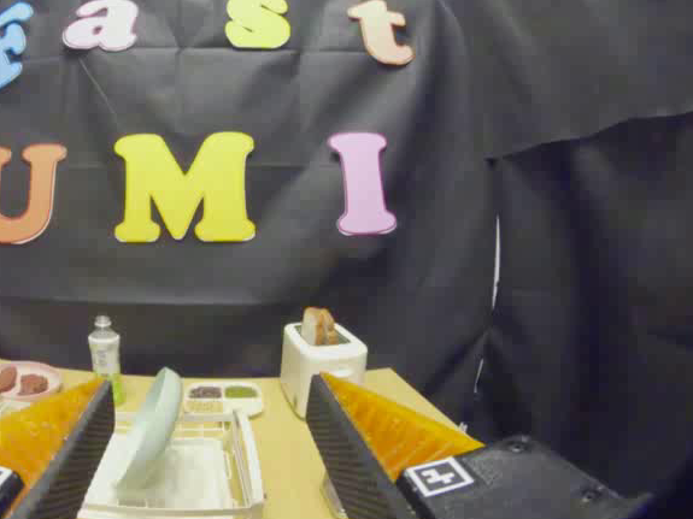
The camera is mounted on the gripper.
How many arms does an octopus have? Eight
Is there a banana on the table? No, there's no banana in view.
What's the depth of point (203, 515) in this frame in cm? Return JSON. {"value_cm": 29.5}
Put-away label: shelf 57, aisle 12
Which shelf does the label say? Shelf 57
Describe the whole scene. Two gripper fingers with orange and black parts reach over a light wooden table holding a toaster with bread, a bottle, a white rack with a pale green plate, and some food dishes. Behind the table hangs a black cloth decorated with colorful letters.
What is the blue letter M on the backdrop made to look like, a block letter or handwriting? A block letter, but it's yellow, not blue.
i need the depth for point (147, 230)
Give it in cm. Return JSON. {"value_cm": 82.9}
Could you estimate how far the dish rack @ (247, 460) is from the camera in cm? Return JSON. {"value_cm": 39.4}
